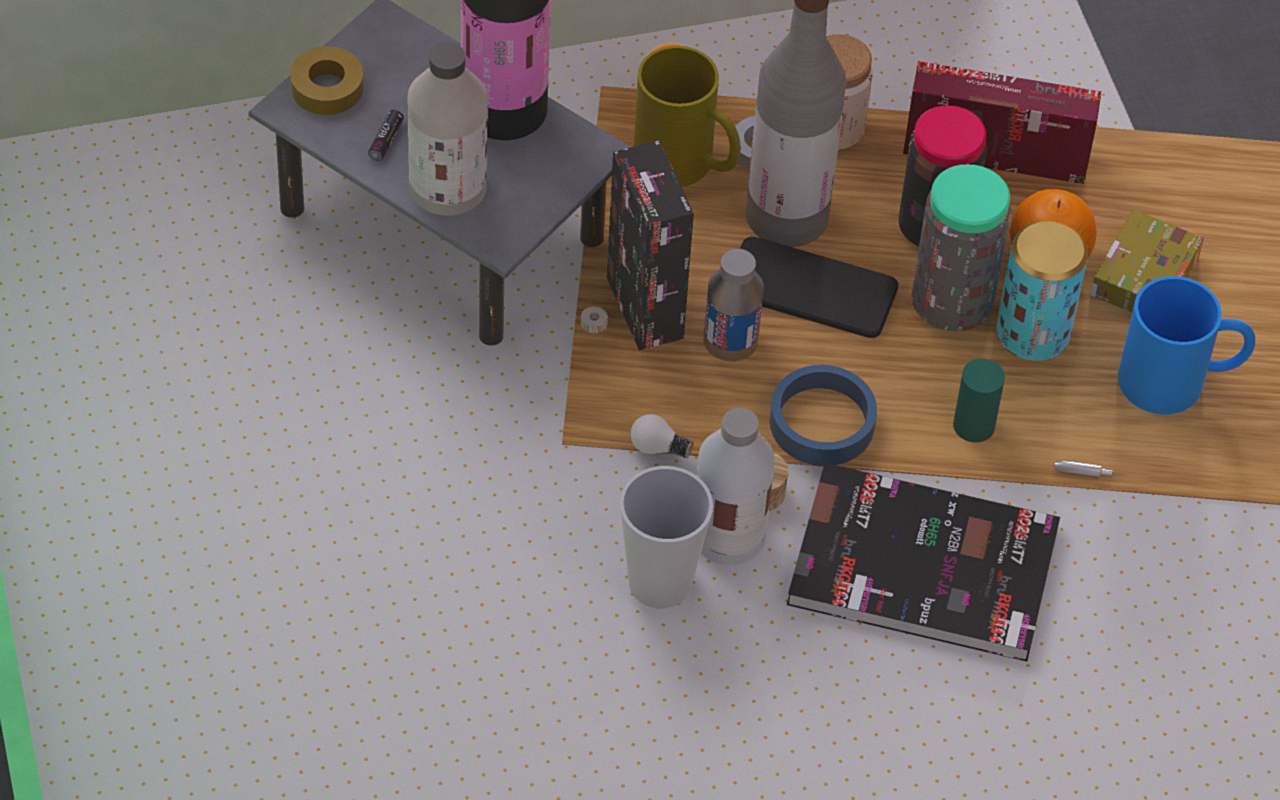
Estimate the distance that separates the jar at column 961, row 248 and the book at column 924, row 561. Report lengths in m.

0.28 metres

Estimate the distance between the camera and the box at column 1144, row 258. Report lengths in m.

3.23 metres

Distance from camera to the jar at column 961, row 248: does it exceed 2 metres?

yes

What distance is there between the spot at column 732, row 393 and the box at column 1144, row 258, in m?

0.40 metres

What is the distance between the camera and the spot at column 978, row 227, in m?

3.09 metres

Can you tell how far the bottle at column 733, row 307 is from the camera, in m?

3.11 metres

